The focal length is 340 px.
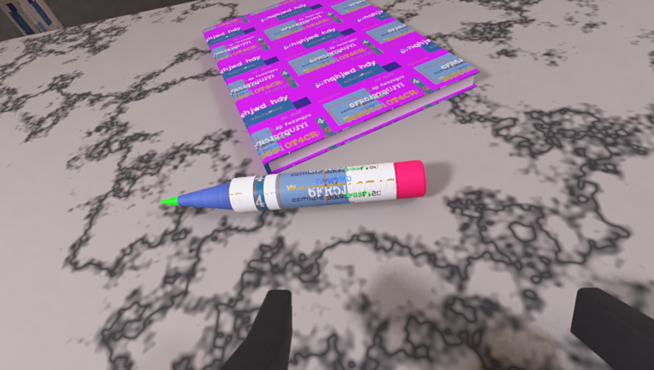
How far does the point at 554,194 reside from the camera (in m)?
0.14

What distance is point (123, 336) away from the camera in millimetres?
133

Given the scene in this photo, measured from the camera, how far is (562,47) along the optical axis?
0.21 metres

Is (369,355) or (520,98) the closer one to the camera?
(369,355)

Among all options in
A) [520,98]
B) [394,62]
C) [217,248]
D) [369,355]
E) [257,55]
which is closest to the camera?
[369,355]

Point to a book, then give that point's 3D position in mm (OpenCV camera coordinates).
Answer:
[328, 75], at (1, -70, 213)

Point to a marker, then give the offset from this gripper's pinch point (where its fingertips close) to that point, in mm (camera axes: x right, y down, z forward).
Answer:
(312, 188), offset (-38, -36, 48)

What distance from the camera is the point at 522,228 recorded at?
0.14 meters

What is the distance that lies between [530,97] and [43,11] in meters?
2.12

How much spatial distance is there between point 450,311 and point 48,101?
13.22 inches

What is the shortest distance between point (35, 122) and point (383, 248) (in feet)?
0.93

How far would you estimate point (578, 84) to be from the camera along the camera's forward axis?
18.5cm

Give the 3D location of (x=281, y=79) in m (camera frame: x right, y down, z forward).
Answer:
(-0.030, -0.069, 0.219)

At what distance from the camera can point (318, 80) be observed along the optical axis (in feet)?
0.69

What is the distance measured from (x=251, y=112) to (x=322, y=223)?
8.8 cm

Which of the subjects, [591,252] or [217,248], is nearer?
[591,252]

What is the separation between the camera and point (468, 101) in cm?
19.1

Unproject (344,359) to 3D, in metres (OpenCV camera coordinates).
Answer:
(0.006, 0.060, 0.114)

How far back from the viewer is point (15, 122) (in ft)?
0.86
